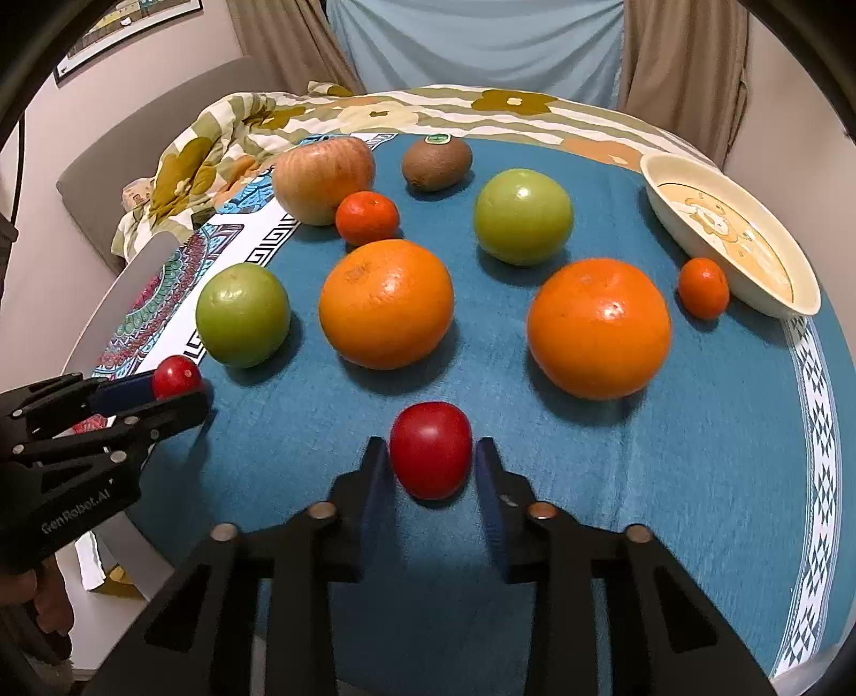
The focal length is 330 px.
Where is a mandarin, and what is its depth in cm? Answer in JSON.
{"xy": [388, 300], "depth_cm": 11.8}
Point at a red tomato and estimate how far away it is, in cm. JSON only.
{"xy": [432, 436], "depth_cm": 10.8}
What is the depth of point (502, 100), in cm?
81.0
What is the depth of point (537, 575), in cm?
6.2
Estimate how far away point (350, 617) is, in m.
0.098
